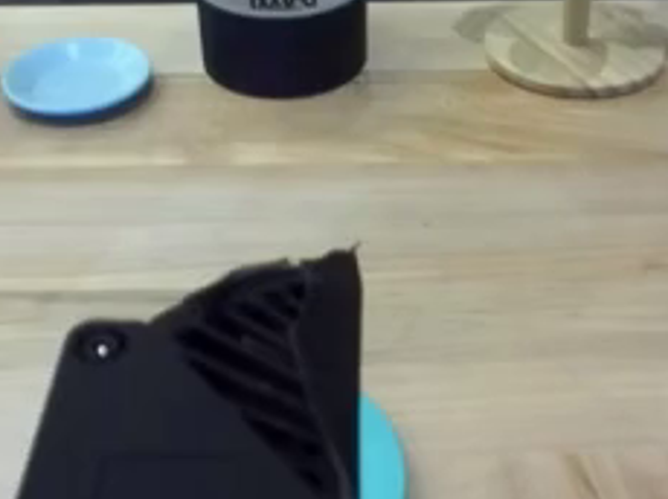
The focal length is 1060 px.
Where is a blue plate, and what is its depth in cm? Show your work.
Location: (74, 76)
Edge pixels: (1, 78), (149, 78)
Size in the image = 149 - 1 = 148 px
Actual size ~ 7.9 cm
Distance from the camera = focal length * actual size / size in the image = 1060 * 7.9 / 148 = 56.6 cm
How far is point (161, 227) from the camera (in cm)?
47.9
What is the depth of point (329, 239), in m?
0.472
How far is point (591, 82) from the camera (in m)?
0.564
